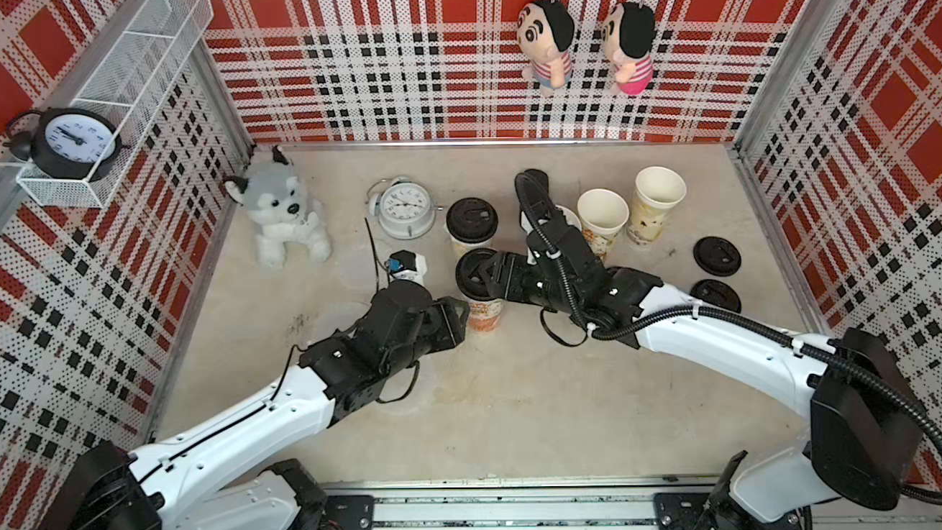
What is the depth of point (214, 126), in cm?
115.9
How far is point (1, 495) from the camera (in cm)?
62.7
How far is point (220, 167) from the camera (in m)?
1.183
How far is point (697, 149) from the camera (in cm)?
125.0
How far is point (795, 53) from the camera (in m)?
1.051
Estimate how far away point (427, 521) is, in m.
0.761
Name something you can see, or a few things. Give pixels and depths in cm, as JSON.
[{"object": "hanging boy doll striped shirt", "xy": [547, 29], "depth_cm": 92.6}, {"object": "hanging doll pink shirt", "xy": [628, 39], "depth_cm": 95.9}, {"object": "white twin-bell alarm clock", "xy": [402, 208], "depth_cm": 107.1}, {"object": "black alarm clock on shelf", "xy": [82, 145], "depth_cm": 65.6}]
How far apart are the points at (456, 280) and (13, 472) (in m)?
0.598
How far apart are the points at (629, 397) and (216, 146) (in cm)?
98.5
